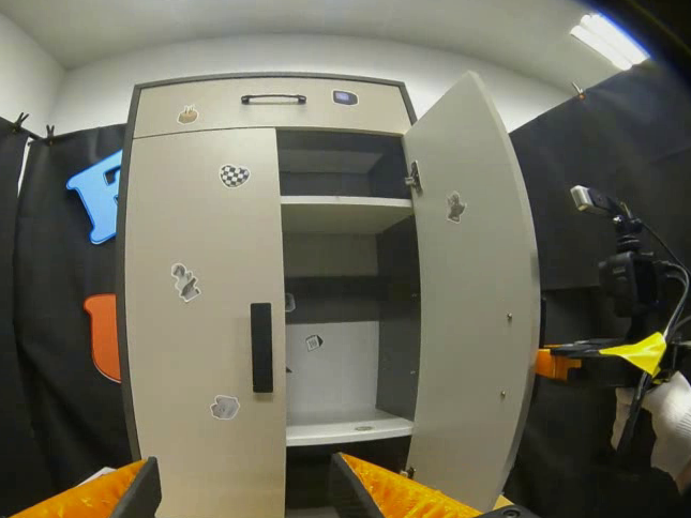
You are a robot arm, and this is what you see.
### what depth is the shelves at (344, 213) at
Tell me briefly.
About 61.5 cm from the camera.

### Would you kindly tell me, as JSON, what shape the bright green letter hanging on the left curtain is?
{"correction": "The letter-like shape on the left curtain is blue, not green", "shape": "it looks like the letter F"}

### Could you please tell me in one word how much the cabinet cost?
Unknown

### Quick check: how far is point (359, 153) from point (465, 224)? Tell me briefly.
Straight line: 33.3 cm.

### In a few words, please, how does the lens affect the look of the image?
Wide-angle, with curved distortion

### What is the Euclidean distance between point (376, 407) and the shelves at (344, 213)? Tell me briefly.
About 53.6 cm, straight-line.

